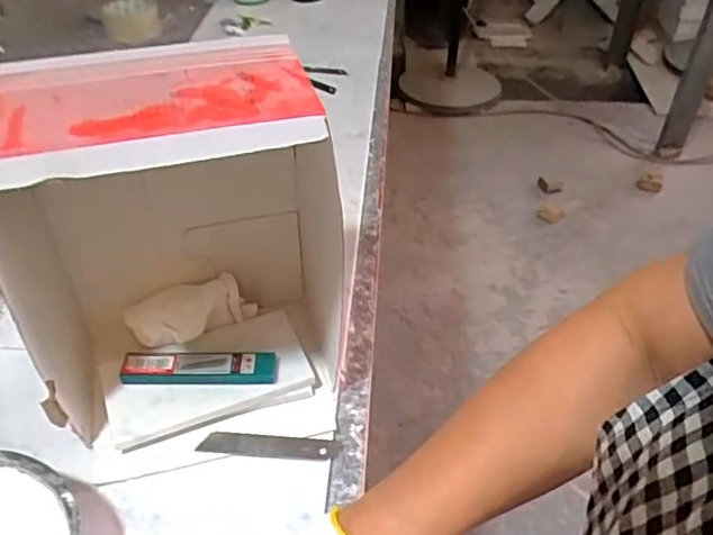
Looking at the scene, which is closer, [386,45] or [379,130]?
[379,130]

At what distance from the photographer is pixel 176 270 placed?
0.54 meters

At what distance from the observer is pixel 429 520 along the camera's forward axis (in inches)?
12.43

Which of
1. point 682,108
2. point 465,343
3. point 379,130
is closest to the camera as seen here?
point 379,130

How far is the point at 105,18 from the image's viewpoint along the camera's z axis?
43.96 inches

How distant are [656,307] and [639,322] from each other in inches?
0.45

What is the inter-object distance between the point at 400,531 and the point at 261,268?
301 mm

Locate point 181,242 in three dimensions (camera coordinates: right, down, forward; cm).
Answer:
(-14.0, -2.0, 52.2)

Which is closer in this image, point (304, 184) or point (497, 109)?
point (304, 184)

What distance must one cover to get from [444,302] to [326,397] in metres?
1.27

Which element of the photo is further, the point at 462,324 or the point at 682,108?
the point at 682,108

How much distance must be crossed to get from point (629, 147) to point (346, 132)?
6.514 ft

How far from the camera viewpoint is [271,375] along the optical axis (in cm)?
49.0

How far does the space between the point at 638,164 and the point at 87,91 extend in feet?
7.51

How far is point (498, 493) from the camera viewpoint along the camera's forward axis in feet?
1.09

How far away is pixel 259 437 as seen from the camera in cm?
47.9

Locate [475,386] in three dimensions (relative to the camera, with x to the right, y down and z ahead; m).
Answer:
(0.284, 0.284, 1.560)

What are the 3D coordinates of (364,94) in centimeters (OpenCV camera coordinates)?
(1.2, -24.8, 93.6)

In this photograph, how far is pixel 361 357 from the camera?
0.56m

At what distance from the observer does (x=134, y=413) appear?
0.47m

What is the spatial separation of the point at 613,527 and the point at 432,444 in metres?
0.13

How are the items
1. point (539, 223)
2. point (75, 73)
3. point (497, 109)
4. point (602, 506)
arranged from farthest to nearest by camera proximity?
1. point (497, 109)
2. point (539, 223)
3. point (75, 73)
4. point (602, 506)

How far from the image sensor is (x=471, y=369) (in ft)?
5.25
